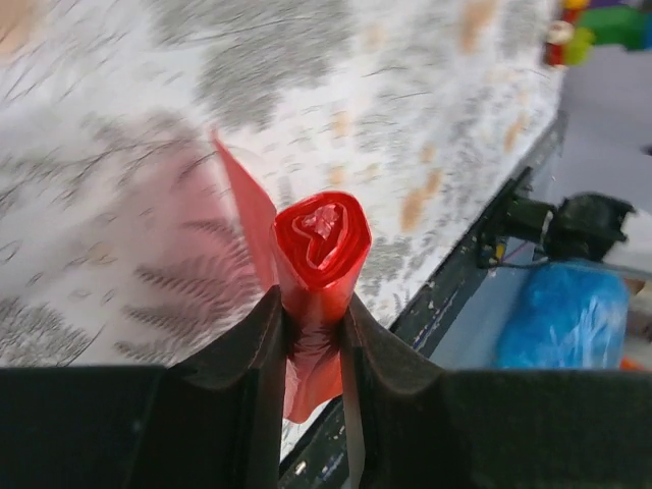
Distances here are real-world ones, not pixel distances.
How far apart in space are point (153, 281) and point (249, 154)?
8.1cm

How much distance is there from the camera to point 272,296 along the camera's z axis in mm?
128

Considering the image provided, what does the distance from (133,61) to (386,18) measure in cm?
18.3

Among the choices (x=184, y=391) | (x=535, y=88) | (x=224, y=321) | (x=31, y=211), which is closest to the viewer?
(x=184, y=391)

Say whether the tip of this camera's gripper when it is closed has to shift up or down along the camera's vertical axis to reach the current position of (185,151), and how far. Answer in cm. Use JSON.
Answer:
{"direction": "up", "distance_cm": 6.3}

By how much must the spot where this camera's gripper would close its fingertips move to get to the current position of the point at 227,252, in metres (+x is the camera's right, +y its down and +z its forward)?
(-0.048, -0.016, 0.071)

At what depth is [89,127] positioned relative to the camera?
151mm

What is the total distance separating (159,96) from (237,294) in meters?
0.116

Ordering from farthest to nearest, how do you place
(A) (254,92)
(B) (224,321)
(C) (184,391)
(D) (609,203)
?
1. (D) (609,203)
2. (B) (224,321)
3. (A) (254,92)
4. (C) (184,391)

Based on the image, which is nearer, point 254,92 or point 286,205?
point 254,92

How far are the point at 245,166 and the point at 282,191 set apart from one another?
33 mm

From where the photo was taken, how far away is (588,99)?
70.4cm

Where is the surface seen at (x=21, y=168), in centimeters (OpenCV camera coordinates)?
(-10.4, -2.8, 13.9)

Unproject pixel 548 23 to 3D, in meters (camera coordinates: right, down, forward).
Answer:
(0.306, -0.298, 0.524)

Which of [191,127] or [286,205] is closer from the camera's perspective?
[191,127]

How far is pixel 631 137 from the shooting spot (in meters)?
0.701

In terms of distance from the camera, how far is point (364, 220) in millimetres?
110

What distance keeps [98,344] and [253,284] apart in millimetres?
90

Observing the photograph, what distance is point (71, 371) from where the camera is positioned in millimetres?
34

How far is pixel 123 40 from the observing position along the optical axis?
152 mm

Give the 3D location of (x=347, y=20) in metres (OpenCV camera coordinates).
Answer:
(0.018, -0.138, 0.240)

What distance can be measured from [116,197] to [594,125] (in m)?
0.840

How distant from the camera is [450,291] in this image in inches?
21.13

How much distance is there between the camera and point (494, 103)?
460 millimetres

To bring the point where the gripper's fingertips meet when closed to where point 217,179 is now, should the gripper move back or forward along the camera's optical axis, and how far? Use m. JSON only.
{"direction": "forward", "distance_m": 0.053}

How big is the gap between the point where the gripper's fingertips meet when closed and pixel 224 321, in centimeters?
10.2

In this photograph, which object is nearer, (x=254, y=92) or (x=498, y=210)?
(x=254, y=92)
